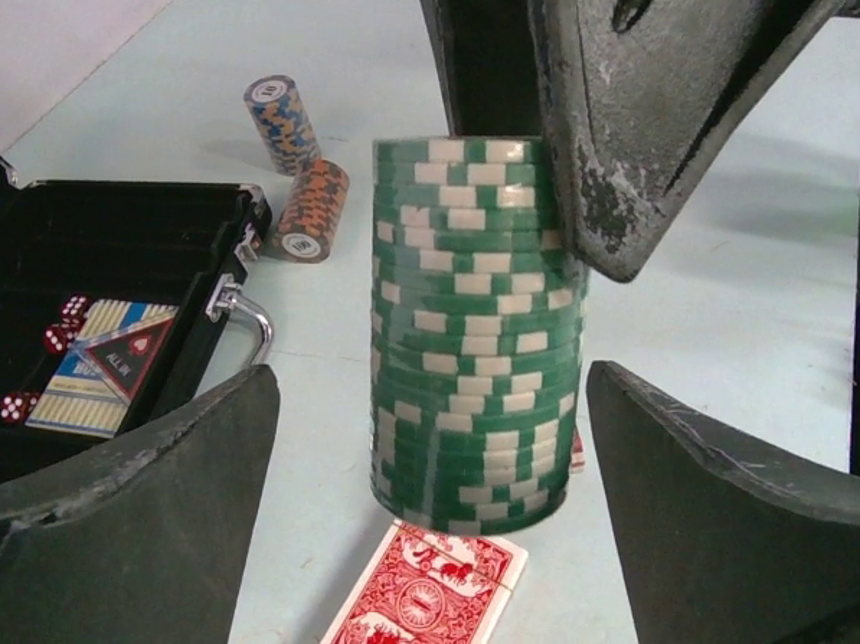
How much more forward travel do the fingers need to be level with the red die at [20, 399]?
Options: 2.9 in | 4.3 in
4.3 in

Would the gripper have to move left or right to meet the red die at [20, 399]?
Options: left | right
left

